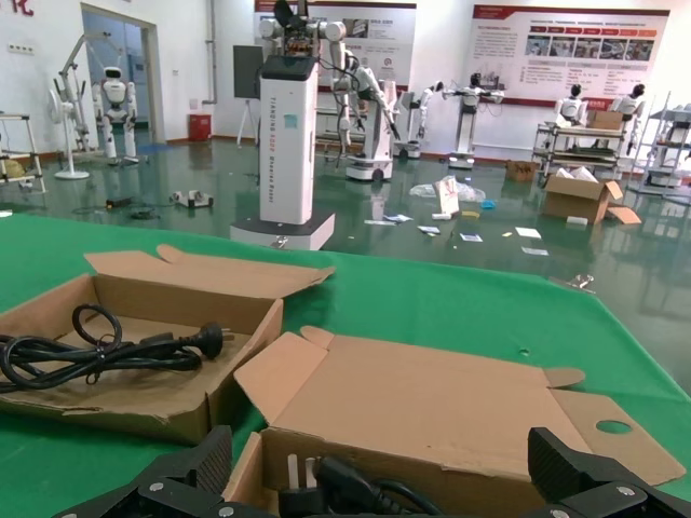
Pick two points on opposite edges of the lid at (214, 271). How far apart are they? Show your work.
Physical span ≈ 31.4 cm
Endpoints: (85, 254), (312, 285)
Span in pixels = sqrt((312 - 85)^2 + (285 - 254)^2) = 229 px
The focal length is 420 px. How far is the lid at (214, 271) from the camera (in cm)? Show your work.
Distance from the camera = focal length * physical span / span in pixels = 420 * 31.4 / 229 = 57.6 cm
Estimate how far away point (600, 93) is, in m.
6.262
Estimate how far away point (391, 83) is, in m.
5.542
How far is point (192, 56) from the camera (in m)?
6.877
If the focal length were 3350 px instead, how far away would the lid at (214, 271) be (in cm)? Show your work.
Distance from the camera = focal length * physical span / span in pixels = 3350 * 31.4 / 229 = 459.3 cm
